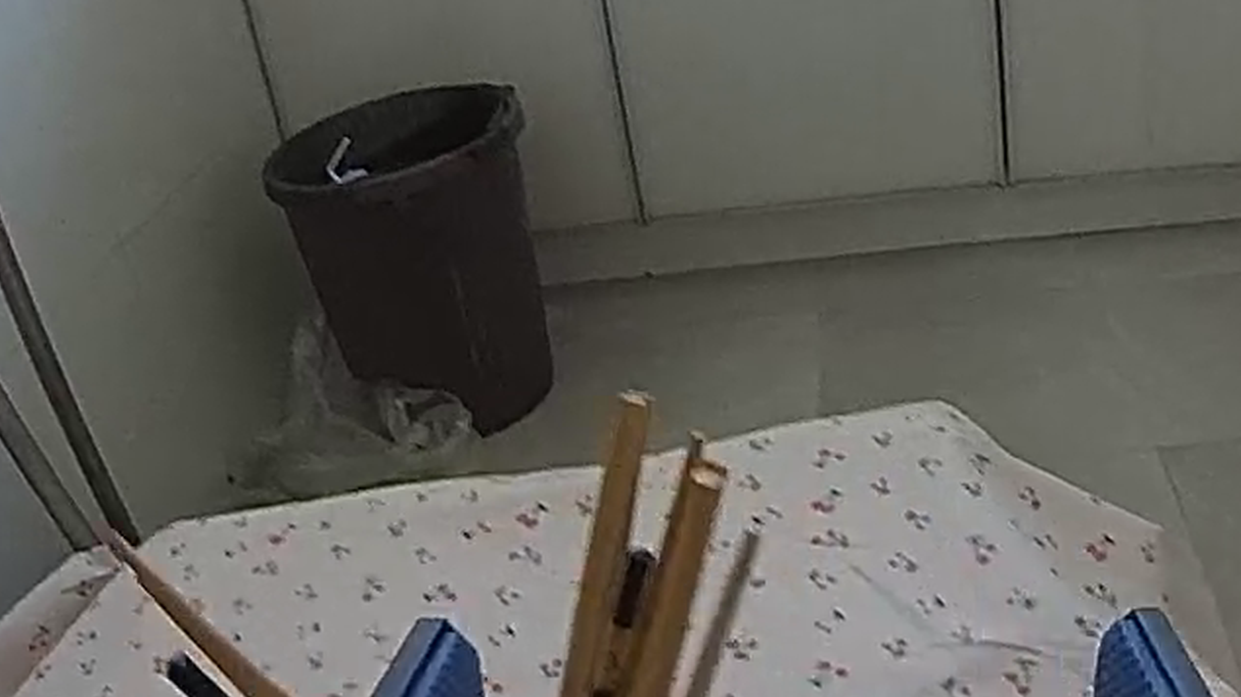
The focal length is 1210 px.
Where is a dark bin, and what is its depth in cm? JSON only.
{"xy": [404, 192], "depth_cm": 99.1}
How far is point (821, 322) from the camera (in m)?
1.274
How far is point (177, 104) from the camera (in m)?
1.044
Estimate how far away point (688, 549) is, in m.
0.286
